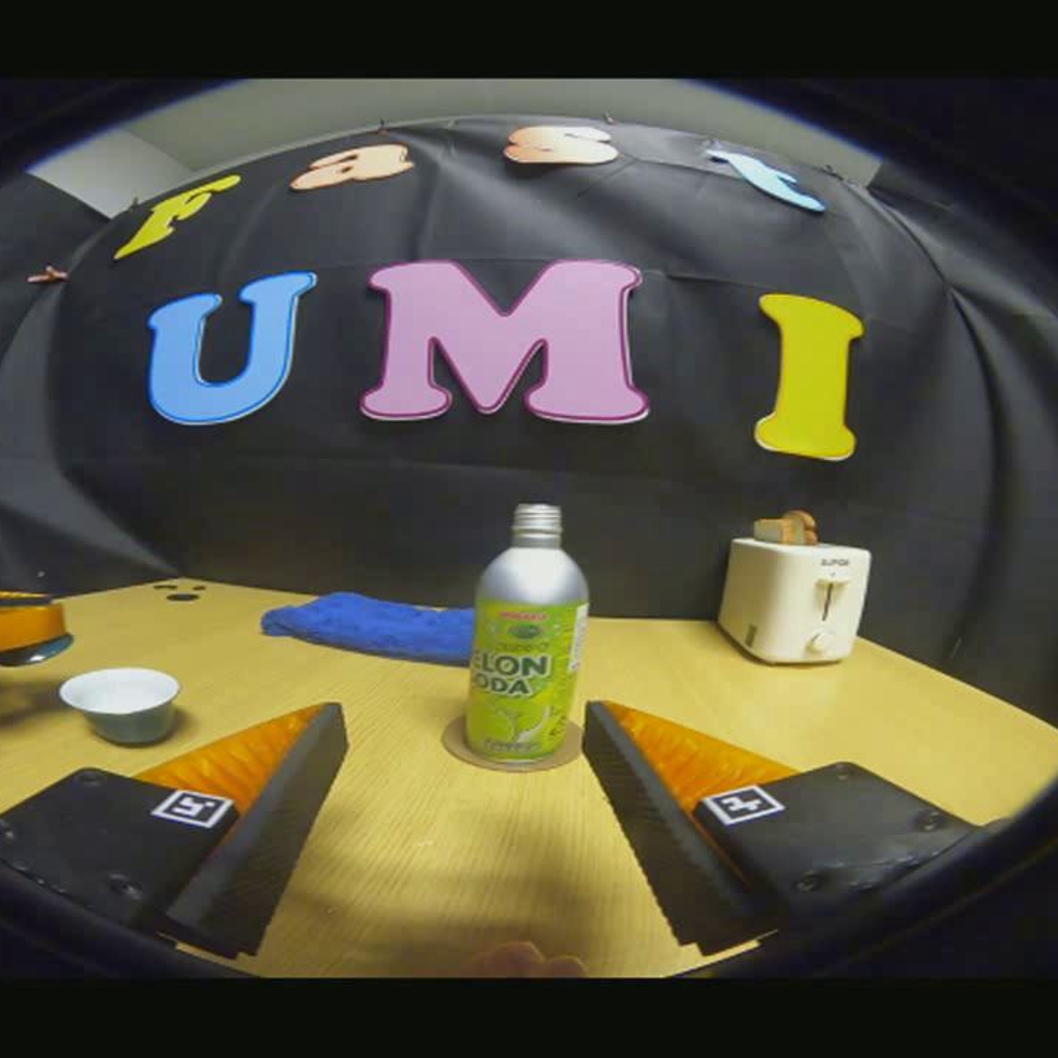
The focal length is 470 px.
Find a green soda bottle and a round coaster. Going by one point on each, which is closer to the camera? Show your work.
Green soda bottle: at (529, 647), depth ≈ 26.0 cm
Round coaster: at (460, 753), depth ≈ 28.6 cm
Depths: 26.0 < 28.6
Closer to the camera: green soda bottle
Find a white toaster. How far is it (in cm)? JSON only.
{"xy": [795, 595], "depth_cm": 42.1}
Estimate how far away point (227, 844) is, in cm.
6.8
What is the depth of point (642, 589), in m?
0.627
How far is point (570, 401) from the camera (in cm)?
56.8
